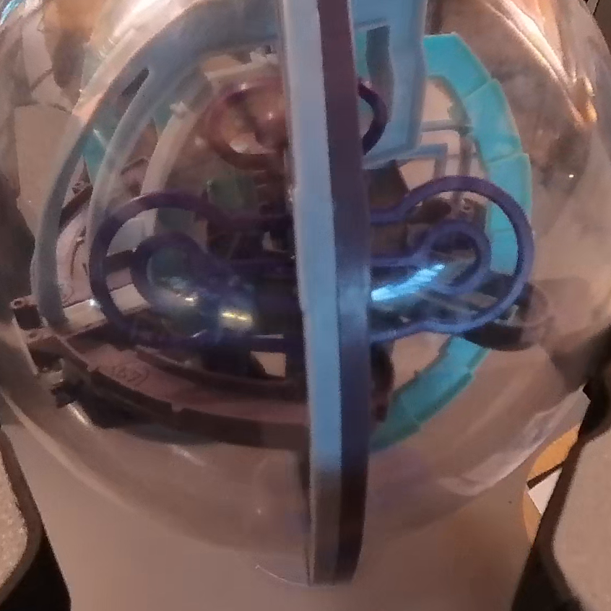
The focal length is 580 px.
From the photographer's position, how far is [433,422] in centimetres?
9.8

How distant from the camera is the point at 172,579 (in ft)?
1.178

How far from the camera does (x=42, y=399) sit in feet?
0.337

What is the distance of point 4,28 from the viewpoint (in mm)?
106

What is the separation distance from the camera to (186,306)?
91 mm

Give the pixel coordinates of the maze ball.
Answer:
[289,205]

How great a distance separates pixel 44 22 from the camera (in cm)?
10.2

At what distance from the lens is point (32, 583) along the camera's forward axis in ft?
0.212
